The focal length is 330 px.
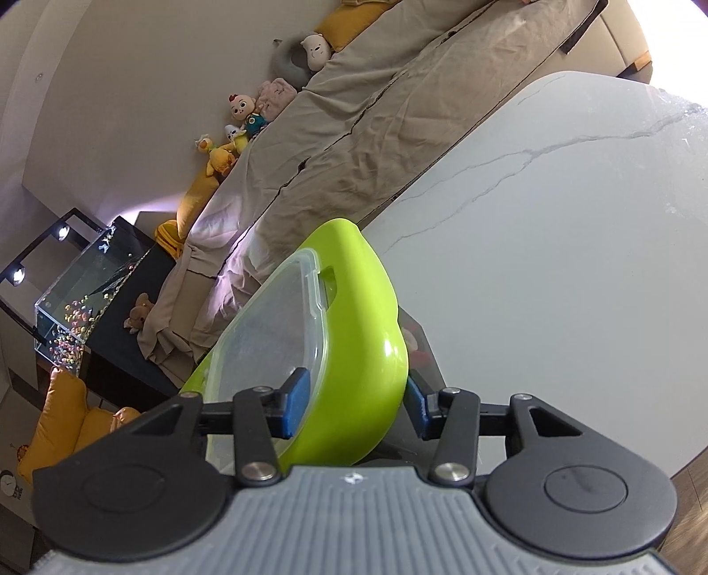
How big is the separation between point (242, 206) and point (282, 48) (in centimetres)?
84.6

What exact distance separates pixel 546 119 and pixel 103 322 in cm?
176.7

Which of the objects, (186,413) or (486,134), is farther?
(486,134)

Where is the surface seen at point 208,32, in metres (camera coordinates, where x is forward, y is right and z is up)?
(1.147, -0.743, 1.348)

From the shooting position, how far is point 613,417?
5.95 inches

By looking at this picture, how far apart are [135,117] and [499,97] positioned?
6.007 feet

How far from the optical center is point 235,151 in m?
1.513

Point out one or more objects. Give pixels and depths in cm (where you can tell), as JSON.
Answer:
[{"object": "glass tank", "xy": [84, 292]}, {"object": "clear lid", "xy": [274, 336]}, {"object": "green tray", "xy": [367, 345]}, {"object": "beige cover", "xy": [376, 115], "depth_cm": 96.9}]

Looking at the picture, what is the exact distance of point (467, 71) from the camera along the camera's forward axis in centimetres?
72.5

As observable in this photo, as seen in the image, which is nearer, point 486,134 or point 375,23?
point 486,134

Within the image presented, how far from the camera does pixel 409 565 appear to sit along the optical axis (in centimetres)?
3.6

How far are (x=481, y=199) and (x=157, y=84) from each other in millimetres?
1833

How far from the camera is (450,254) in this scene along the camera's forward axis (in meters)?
0.383

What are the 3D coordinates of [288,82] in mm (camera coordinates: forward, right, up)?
(1323, -316, 1036)

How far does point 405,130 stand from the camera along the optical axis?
835 mm

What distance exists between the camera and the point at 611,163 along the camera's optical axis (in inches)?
9.56

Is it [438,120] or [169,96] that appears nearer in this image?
[438,120]

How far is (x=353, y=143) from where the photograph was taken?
102.0 centimetres
